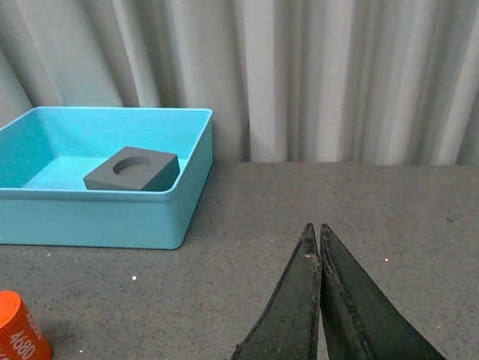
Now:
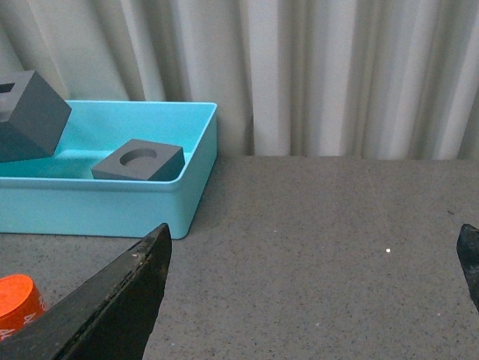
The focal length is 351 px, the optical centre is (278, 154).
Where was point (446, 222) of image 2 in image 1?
[445, 230]
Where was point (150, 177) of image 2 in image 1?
[144, 187]
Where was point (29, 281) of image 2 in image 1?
[16, 297]
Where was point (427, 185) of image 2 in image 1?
[426, 192]
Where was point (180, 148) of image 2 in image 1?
[174, 156]
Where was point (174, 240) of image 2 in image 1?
[168, 250]
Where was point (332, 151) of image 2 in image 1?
[329, 157]
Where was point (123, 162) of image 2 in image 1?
[116, 171]
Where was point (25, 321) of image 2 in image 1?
[12, 340]
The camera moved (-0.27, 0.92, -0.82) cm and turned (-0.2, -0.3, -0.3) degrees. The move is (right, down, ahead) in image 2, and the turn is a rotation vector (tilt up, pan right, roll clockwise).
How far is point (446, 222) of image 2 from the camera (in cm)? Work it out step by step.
Match in image 1: (445, 230)
Lens distortion: small
Without the rotation = (445, 230) rotated by (0.2, 0.3, 0.3) degrees = (447, 230)
Shift in y = 230 - 222 = 8 px, too small to triangulate
Estimated depth: about 49.1 cm
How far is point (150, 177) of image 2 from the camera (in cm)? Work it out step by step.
Match in image 1: (144, 187)
Lens distortion: small
Without the rotation = (144, 187) rotated by (0.2, 0.3, 0.3) degrees = (146, 185)
Shift in y = 185 - 177 = 8 px, too small to triangulate
Estimated depth: about 44.6 cm
